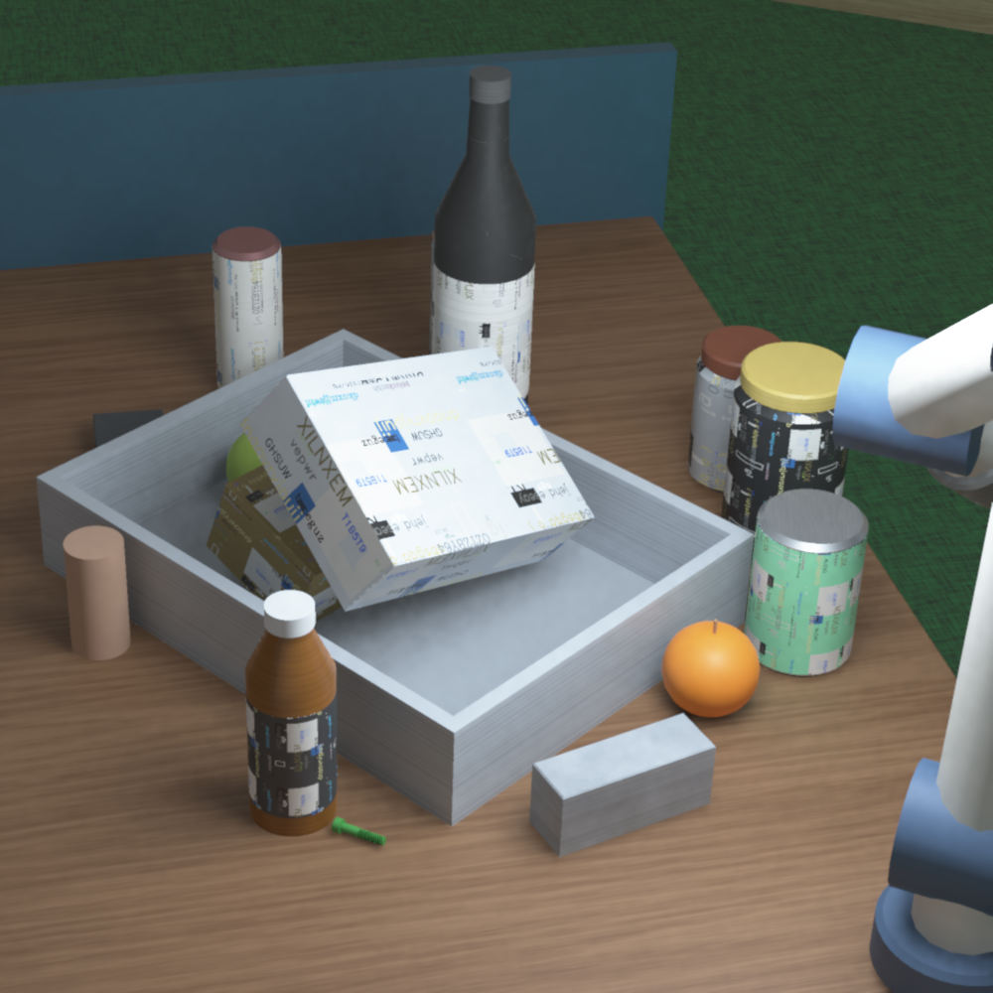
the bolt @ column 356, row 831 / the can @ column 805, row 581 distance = 0.34 m
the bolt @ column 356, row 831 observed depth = 1.44 m
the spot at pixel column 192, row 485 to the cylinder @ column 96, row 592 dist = 0.21 m
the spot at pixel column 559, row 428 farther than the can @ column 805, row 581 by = 0.31 m
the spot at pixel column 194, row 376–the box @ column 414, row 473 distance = 0.43 m
